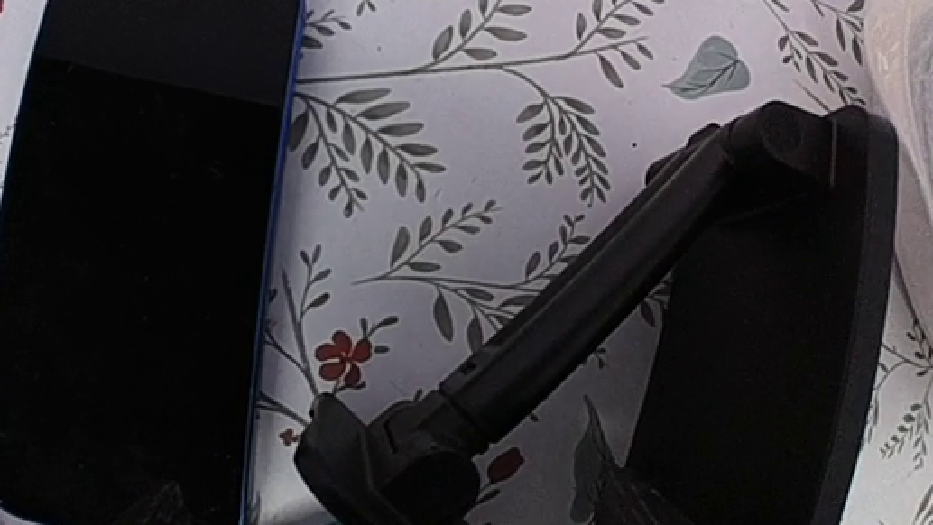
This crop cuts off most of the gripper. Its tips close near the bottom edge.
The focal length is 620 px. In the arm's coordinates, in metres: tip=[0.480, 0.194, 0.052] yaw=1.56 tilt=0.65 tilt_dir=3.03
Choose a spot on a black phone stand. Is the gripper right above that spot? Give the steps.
Black phone stand: at (769, 213)
Going straight down, the gripper lands at: (393, 510)
Gap right in the image ~ 0.078 m
Gap up in the image ~ 0.049 m
Image right, in the arm's axes = (cos(yaw), sin(yaw)) = (cos(1.56), sin(1.56)) = (0.011, 1.000)
Image up, in the arm's axes = (-sin(yaw), cos(yaw)) = (-1.000, 0.011)
Move = gap right * image right + gap up * image up = 0.078 * (0.011, 1.000) + 0.049 * (-1.000, 0.011) = (-0.048, 0.079) m
Goal = tip + move = (0.480, 0.194) + (-0.048, 0.079) = (0.432, 0.273) m
Distance to move = sqrt((-0.048)**2 + 0.079**2) = 0.092 m
Lined up (within 0.02 m)? 0.092 >= 0.02, so no
